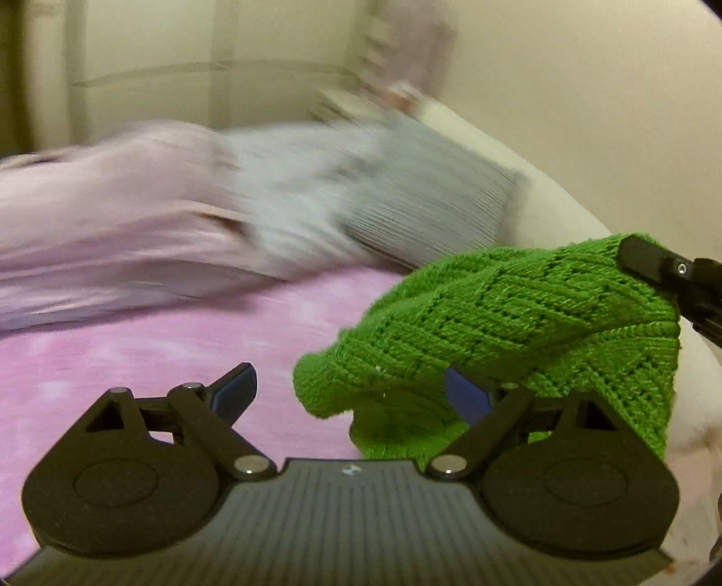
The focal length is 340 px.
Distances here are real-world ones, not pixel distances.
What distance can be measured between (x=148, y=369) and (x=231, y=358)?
160 millimetres

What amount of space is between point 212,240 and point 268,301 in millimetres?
188

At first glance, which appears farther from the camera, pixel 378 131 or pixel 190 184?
pixel 378 131

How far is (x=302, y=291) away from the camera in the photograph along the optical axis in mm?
702

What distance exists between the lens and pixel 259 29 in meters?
1.41

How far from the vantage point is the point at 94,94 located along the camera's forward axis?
122.6cm

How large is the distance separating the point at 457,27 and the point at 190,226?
1.34 metres

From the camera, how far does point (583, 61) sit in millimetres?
633

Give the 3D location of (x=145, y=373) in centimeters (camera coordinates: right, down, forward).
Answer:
(-36.4, 15.8, 49.4)

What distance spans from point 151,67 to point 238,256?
159.5 cm

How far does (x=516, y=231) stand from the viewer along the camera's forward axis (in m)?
0.81

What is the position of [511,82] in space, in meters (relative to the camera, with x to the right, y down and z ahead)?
(0.550, -0.691, 0.897)

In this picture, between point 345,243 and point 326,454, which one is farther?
point 345,243

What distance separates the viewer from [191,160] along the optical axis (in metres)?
0.55

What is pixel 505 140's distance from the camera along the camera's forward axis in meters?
0.98

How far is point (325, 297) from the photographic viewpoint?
702mm

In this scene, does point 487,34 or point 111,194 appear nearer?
point 111,194
